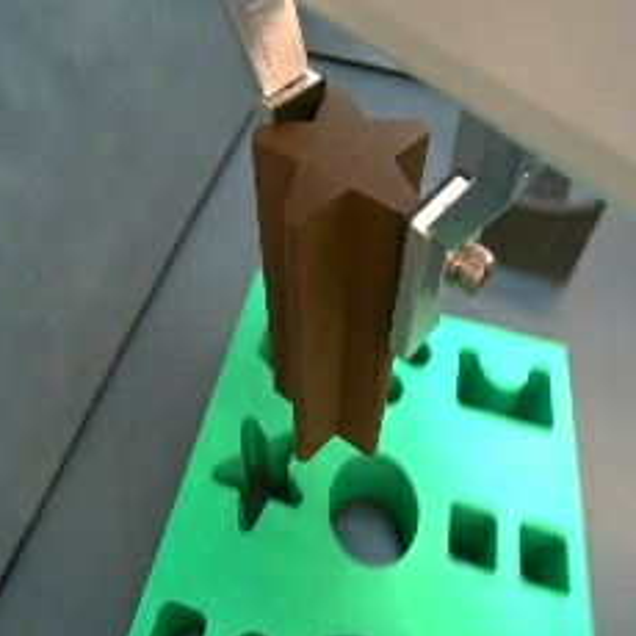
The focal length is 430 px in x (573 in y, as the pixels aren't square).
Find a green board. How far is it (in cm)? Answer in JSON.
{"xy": [485, 604], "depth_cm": 22.2}
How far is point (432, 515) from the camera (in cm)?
24.4
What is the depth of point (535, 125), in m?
0.064
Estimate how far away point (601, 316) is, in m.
0.376
